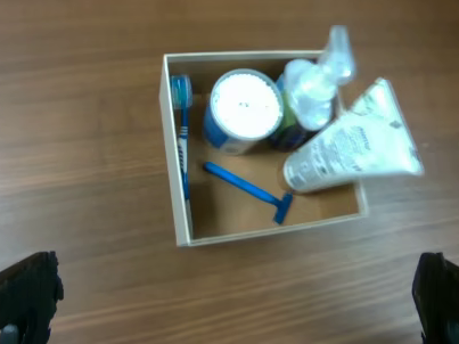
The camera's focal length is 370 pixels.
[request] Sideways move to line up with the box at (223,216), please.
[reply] 1.8 centimeters left.
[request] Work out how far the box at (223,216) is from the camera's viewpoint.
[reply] ~43.3 centimeters.
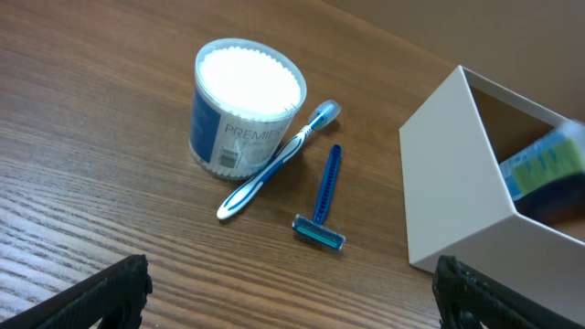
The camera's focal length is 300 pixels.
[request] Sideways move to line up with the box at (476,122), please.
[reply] 15.2 centimeters right.
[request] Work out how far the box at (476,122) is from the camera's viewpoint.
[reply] ~24.4 centimeters.
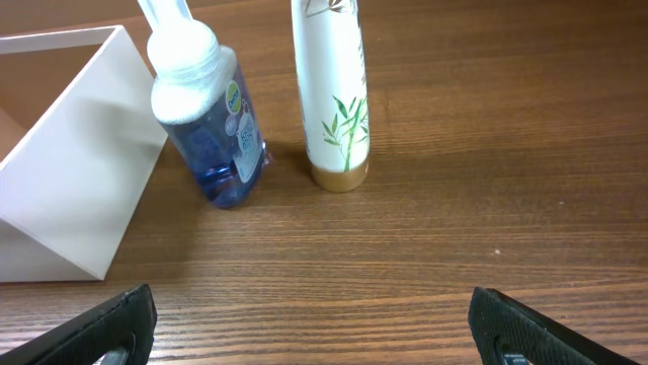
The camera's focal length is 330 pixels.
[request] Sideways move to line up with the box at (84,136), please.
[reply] 16.6 centimeters left.
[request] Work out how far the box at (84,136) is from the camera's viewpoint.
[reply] ~22.7 centimeters.
